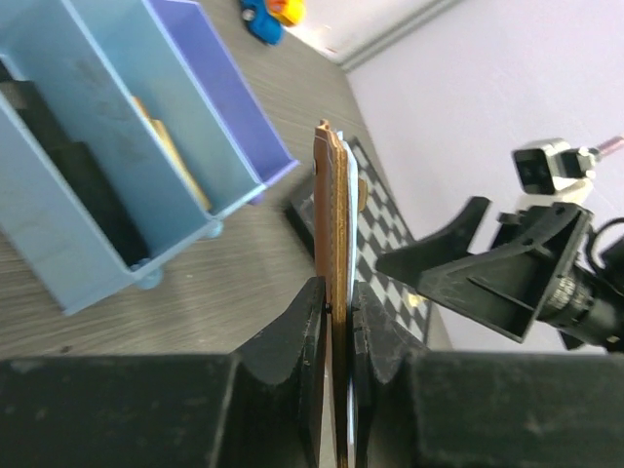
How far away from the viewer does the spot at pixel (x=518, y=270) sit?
Approximately 27.2 centimetres.
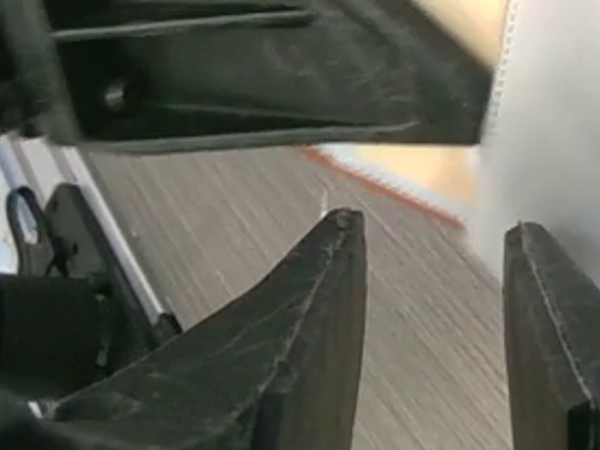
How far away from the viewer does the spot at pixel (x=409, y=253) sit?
Approximately 36.2 centimetres.
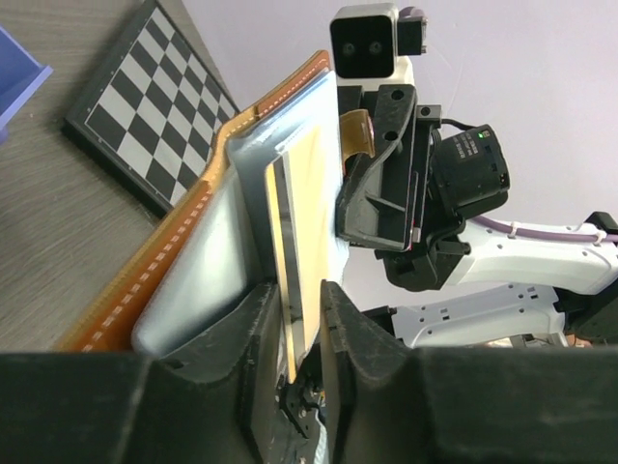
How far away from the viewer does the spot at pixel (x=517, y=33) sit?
Approximately 65.5 centimetres.
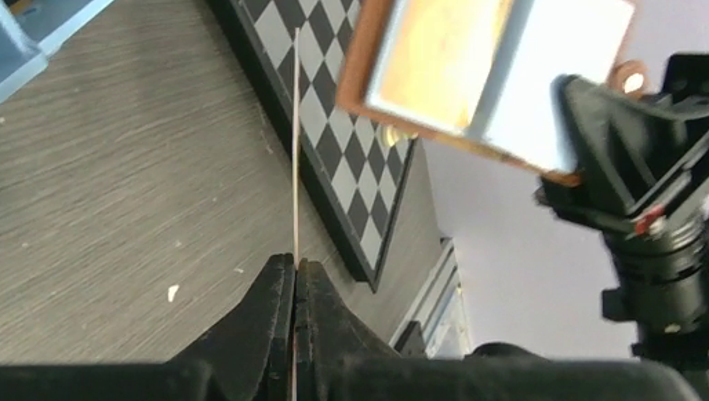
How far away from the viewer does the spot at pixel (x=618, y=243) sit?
Approximately 37.7 centimetres.
